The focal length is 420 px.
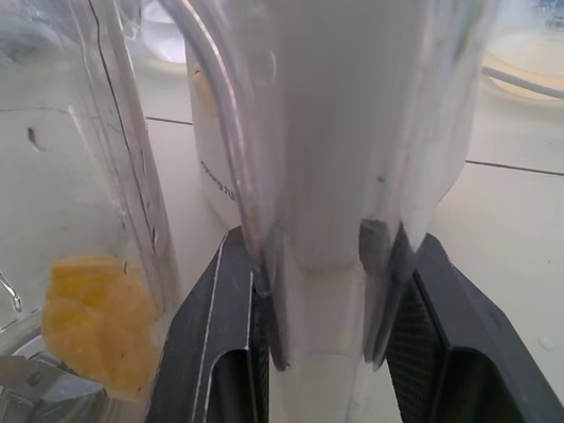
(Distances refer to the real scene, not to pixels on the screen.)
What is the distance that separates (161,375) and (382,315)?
0.127 ft

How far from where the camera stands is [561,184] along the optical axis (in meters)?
0.232

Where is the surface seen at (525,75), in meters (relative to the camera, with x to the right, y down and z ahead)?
(0.172, -0.096, 0.302)

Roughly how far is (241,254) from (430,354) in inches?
1.32

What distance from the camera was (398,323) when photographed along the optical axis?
7.3 centimetres

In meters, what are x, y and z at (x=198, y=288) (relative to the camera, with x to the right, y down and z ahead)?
(-0.013, 0.013, 0.067)

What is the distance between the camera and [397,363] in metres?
0.074

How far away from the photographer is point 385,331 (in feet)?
0.250

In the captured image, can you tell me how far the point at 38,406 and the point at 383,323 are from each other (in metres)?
0.107

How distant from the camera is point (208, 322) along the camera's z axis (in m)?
0.062

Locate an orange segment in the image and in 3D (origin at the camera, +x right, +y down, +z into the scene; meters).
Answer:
(95, 323), at (-0.051, 0.031, 0.112)

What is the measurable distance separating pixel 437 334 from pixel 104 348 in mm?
89

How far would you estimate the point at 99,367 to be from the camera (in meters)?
0.110

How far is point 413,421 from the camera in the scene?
0.231 ft

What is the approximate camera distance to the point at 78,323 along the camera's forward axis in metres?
0.109
